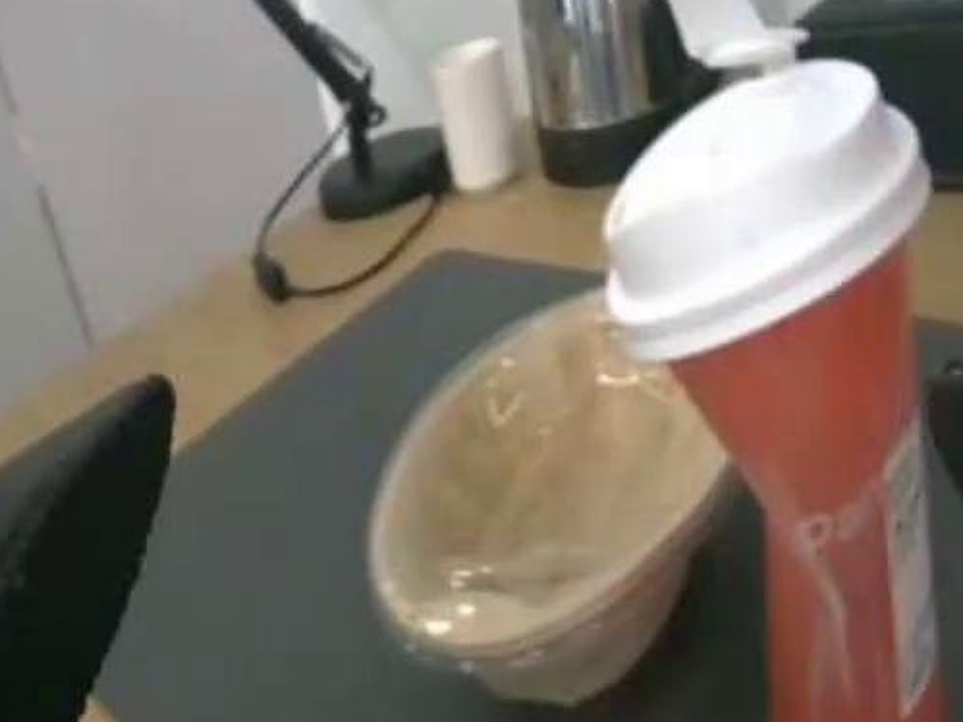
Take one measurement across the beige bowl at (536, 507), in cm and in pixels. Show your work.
Physical size ≈ 14.1 cm
Opposite edges: (435, 391), (652, 639)
Size in the image = √((652 - 435)² + (639 - 391)²) = 330 px
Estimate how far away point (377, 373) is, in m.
0.676
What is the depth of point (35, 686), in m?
0.088
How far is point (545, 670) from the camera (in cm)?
35.7
